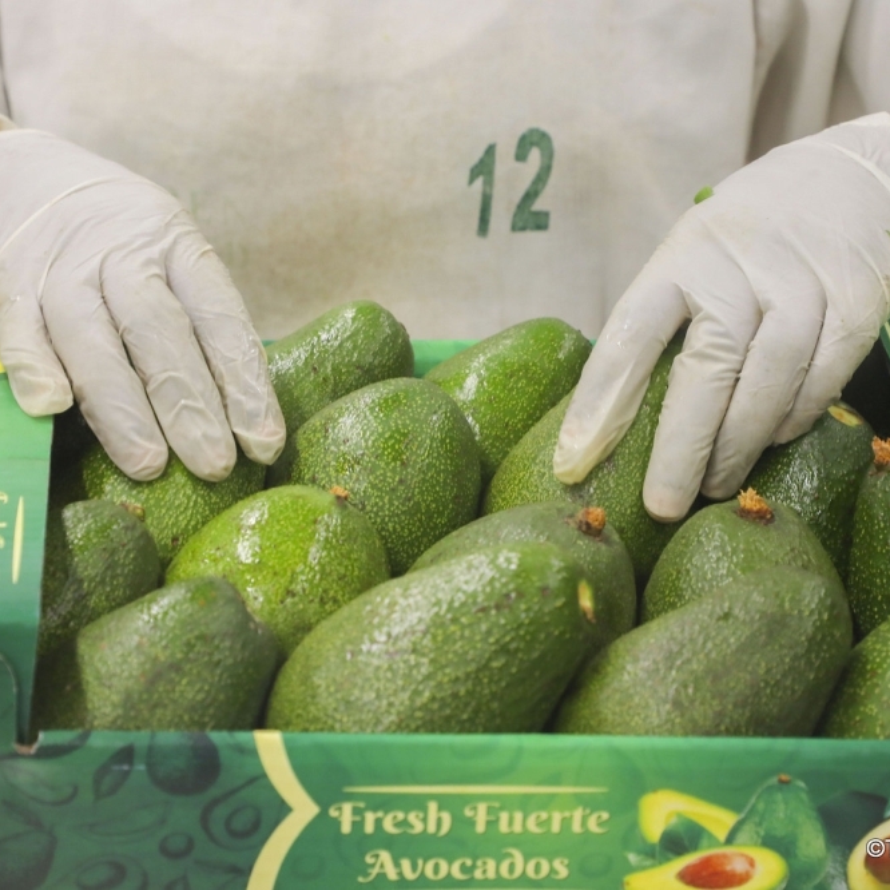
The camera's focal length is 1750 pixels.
1. What's the 3D distance the white latex glove at <762, 306> to the avocado at <445, 648>, in centimeters?
approx 22.7 centimeters
2. In this image, which is closer: the avocado at <445, 648> or the white latex glove at <762, 306>?
I'd say the avocado.
3. Of the surface at <541, 688> and the surface at <845, 456>, which sits deeper in the scene?
The surface at <845, 456> sits farther back.
4. Where along the depth axis is the surface at <183, 350>, counting from the camera, in centimeters?
It's 67.3 centimeters away.
